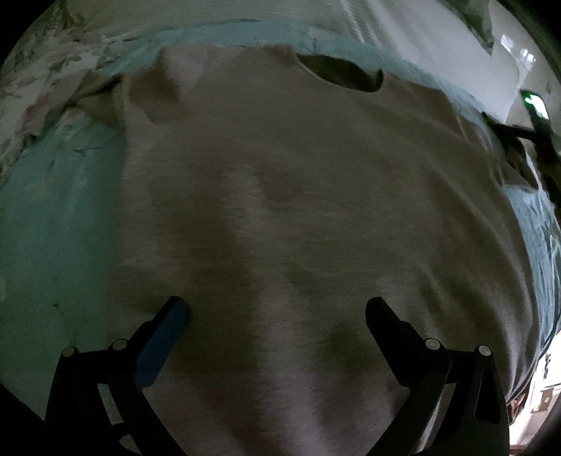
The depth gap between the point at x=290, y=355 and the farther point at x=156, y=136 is 5.6 cm.
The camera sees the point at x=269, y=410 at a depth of 9.0 cm.
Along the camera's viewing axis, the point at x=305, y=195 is 15.4 cm out.
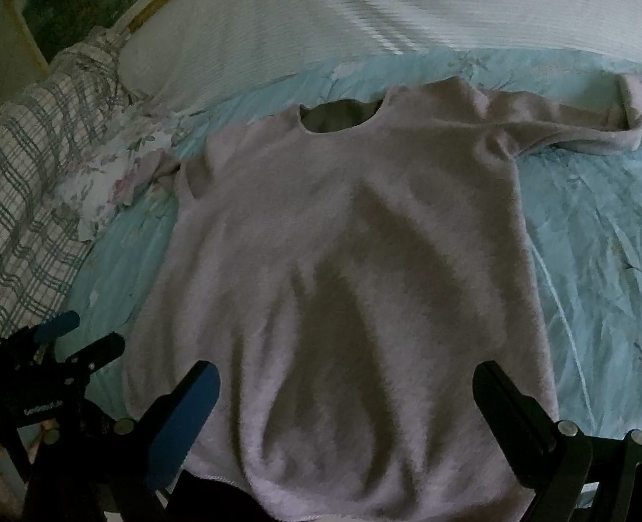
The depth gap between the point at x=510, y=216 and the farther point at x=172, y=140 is 51.3 cm.
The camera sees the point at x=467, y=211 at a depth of 23.4 cm.
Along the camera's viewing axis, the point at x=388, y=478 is 14.7 cm out.
